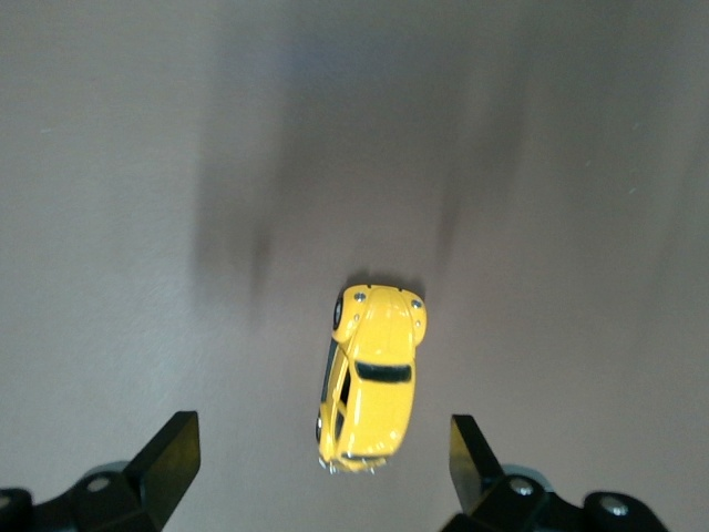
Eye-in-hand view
(1) How does the arm need to move the fingertips, in the gripper frame, to reach the yellow beetle car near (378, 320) (centimetres)? Round it.
Solution: right: 2 centimetres / up: 3 centimetres / forward: 5 centimetres
